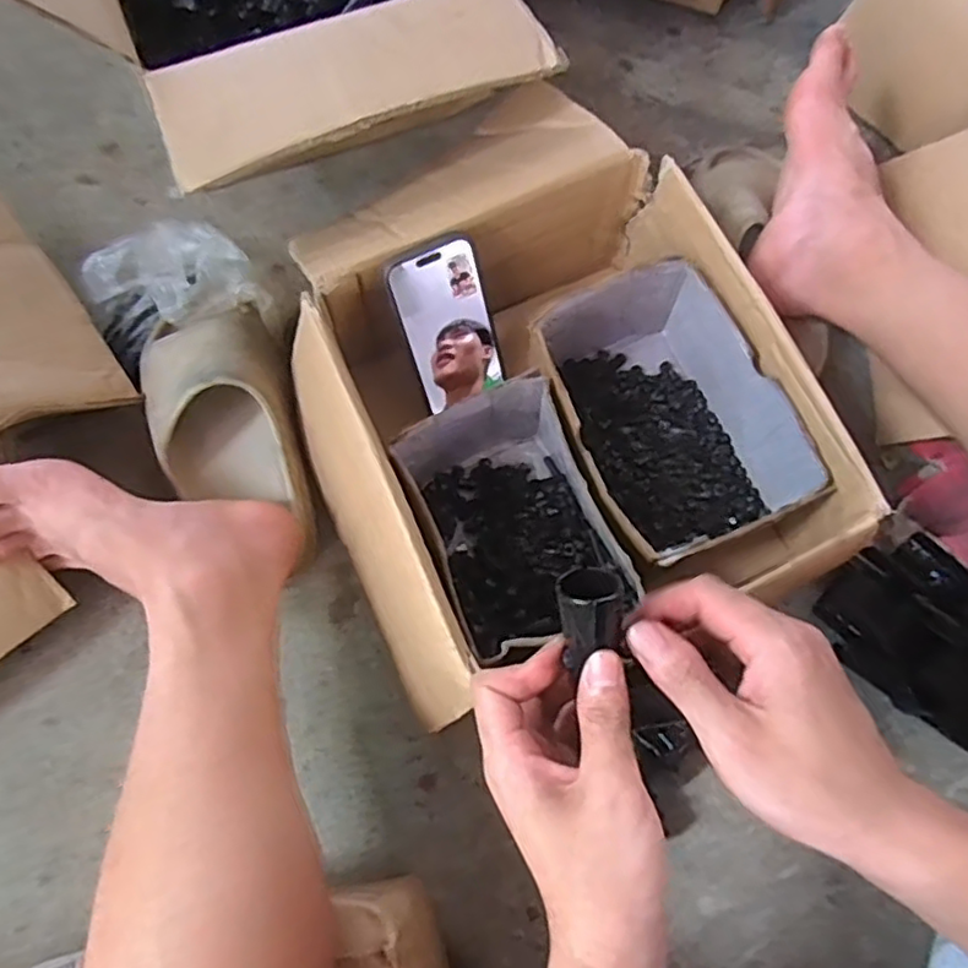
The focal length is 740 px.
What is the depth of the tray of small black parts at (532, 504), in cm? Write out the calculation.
Opposite edges: (455, 404), (559, 634)
Actual size parallel to the image plane ≈ 18.6 cm
Apparent size = √((559 - 455)² + (634 - 404)²) = 252 px
Depth = focal length × actual size / apparent size = 740 × 18.6 / 252 = 54.6 cm
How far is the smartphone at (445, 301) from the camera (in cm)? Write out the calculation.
Opposite edges: (440, 239), (491, 385)
Actual size parallel to the image plane ≈ 12.0 cm
Apparent size = √((491 - 440)² + (385 - 239)²) = 155 px
Depth = focal length × actual size / apparent size = 740 × 12.0 / 155 = 57.3 cm
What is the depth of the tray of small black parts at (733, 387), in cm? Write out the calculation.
Opposite edges: (582, 290), (710, 547)
Actual size parallel to the image plane ≈ 22.2 cm
Apparent size = √((710 - 582)² + (547 - 290)²) = 287 px
Depth = focal length × actual size / apparent size = 740 × 22.2 / 287 = 57.2 cm
